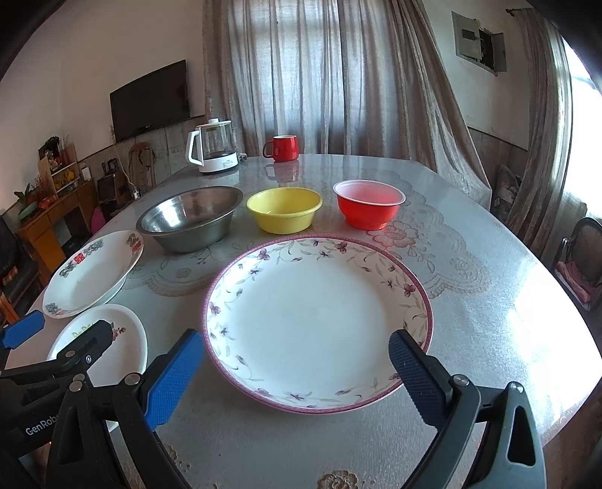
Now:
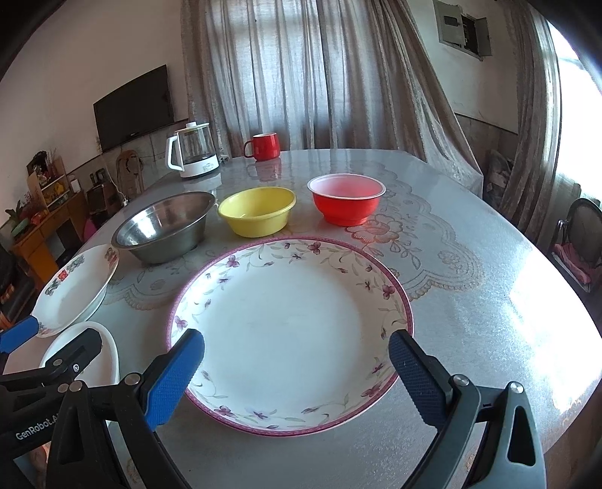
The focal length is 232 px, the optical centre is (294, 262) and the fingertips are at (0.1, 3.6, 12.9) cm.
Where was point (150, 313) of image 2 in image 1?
[177, 299]
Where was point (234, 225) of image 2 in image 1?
[261, 220]
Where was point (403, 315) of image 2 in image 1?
[423, 310]
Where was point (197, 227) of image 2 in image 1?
[225, 220]
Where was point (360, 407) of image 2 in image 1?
[386, 390]
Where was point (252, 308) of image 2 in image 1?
[283, 299]
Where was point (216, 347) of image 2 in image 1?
[249, 334]
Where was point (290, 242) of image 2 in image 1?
[319, 240]
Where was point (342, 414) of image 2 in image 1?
[371, 395]
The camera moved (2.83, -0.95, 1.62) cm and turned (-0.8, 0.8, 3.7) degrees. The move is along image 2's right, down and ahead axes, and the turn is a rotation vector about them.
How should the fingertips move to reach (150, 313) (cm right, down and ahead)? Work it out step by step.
Same point in image 1: (177, 299)
Lens distortion: too large to triangulate
Depth ≈ 22.1 cm
Right of the camera ≈ -16.3 cm
Down from the camera ≈ 5.7 cm
From the fingertips = (right, down, depth) - fingertips = (-16.3, 5.7, 22.1) - (0.1, 3.6, 12.9) = (-16.4, 2.1, 9.2) cm
Between the fingers? no
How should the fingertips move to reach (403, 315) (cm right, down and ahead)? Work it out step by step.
Same point in image 1: (423, 310)
Lens distortion: too large to triangulate
Depth ≈ 16.9 cm
Right of the camera ≈ 8.8 cm
Down from the camera ≈ 4.3 cm
From the fingertips = (right, down, depth) - fingertips = (8.8, 4.3, 16.9) - (0.1, 3.6, 12.9) = (8.7, 0.7, 4.0) cm
Between the fingers? no
